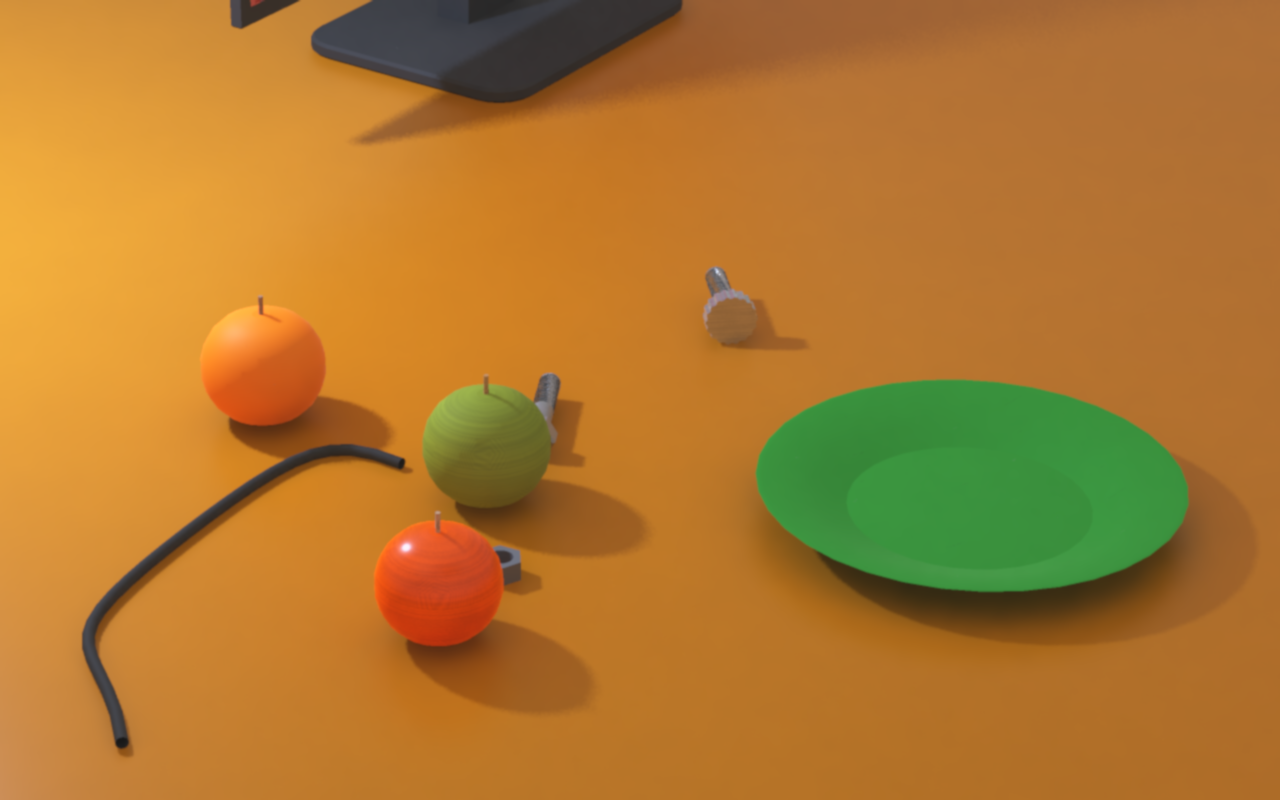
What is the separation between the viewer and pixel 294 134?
2.126 m

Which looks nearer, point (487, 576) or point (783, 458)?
point (487, 576)

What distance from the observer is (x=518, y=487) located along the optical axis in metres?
1.699

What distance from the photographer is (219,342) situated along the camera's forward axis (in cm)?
176.8

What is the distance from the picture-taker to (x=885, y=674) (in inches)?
62.62

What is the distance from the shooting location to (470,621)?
5.198 feet

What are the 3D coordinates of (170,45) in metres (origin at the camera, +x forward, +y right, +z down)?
(2.251, -0.307, -0.231)

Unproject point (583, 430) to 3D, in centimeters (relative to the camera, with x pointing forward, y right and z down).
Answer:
(179.4, -2.9, 1.6)

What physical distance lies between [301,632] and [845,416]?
32.7 cm

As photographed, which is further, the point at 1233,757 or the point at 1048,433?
the point at 1048,433

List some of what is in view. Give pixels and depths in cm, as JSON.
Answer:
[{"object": "bolt", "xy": [727, 310], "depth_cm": 187.3}]

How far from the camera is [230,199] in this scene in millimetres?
2041

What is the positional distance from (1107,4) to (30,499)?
0.930 m

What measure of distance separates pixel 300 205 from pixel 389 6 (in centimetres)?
29.6

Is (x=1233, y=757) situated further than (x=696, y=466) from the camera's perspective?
No

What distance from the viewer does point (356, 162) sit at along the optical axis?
2090 millimetres

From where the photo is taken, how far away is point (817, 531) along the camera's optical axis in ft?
5.500

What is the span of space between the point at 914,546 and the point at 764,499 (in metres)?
0.077
